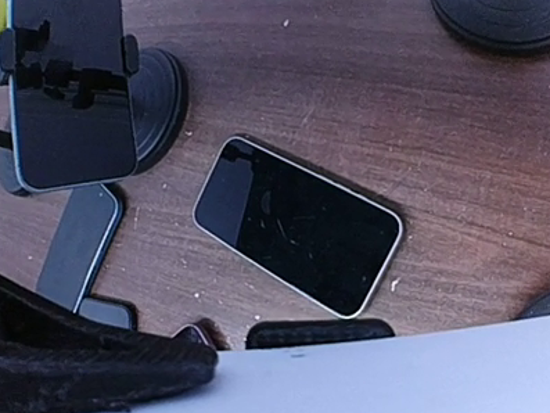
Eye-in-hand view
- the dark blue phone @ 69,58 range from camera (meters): 0.240
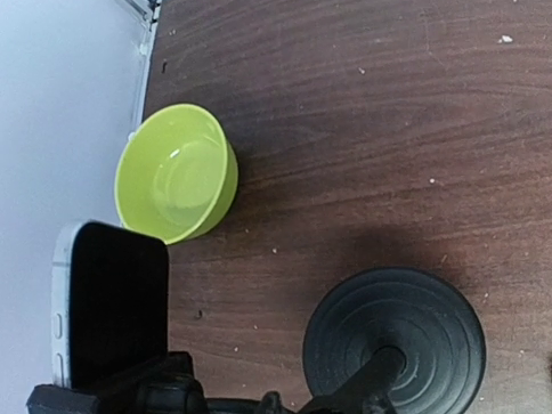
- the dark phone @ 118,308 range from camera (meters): 0.123
